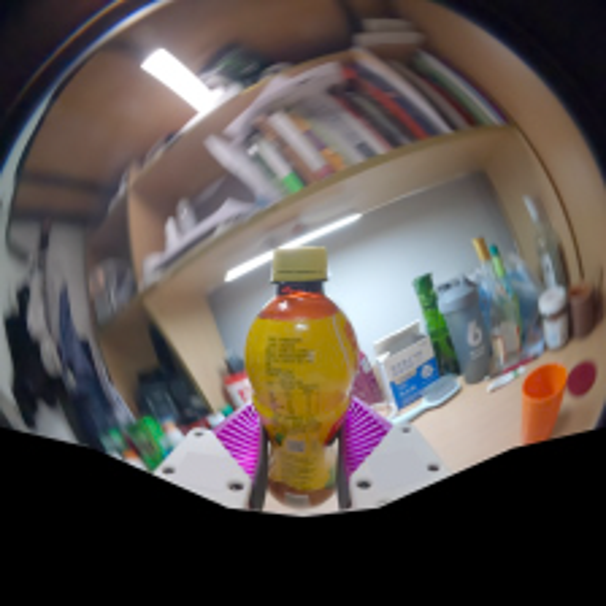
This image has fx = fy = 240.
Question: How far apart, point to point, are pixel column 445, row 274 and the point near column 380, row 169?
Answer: Around 45.4 cm

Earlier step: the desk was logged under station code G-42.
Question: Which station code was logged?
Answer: The station code logged was G-42.

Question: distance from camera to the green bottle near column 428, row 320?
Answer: Around 48.5 cm

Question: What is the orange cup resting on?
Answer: The orange cup is on the wooden desk.

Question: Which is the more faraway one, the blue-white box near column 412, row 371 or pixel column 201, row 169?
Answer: Pixel column 201, row 169

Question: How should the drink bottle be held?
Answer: Upright, with a gentle but firm grip.

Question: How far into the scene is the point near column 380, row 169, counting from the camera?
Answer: Around 34.6 cm

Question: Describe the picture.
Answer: A gripper holds a yellow-labelled drink bottle in front of a wooden desk with bottles, a cup and a box, below a shelf of books.

